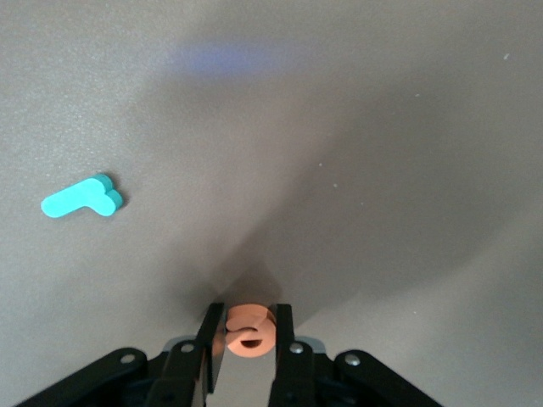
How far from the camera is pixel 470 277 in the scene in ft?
0.553

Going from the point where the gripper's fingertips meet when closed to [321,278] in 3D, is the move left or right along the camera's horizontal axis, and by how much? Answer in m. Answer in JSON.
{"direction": "right", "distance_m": 0.034}

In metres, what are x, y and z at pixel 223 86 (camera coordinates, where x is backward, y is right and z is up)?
(-0.126, -0.019, 0.045)

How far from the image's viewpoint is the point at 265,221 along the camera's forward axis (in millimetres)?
145

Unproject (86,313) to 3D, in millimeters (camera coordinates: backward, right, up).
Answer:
(-148, -85, -49)

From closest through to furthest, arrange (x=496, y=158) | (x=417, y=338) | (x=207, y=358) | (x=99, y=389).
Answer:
(x=99, y=389) < (x=207, y=358) < (x=496, y=158) < (x=417, y=338)

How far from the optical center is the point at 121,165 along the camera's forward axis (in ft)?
0.428

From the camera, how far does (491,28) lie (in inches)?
5.18

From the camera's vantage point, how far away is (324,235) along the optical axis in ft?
0.494

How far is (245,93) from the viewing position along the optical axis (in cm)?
12.8

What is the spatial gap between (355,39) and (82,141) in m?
0.113

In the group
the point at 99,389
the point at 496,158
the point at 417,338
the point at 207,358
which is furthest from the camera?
the point at 417,338

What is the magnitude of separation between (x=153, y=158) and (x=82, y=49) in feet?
0.148

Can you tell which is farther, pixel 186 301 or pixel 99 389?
pixel 186 301

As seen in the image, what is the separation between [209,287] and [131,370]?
0.052m

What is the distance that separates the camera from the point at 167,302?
15.1 centimetres

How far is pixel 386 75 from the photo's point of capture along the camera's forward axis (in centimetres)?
13.2

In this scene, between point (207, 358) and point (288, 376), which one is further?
point (207, 358)

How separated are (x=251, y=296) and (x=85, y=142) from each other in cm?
9.7

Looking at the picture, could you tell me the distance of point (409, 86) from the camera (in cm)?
13.5

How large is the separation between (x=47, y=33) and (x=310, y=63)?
0.094 m

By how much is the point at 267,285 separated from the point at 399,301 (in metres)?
0.069

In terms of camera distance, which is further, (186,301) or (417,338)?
(417,338)

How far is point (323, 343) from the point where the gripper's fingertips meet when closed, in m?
0.039

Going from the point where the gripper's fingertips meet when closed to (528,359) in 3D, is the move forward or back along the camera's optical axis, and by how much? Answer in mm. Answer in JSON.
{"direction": "forward", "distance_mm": 28}

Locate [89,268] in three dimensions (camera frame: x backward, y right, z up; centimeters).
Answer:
(-14.2, -8.0, -2.8)

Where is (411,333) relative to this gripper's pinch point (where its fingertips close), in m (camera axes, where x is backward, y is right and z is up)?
(-0.011, 0.085, -0.010)
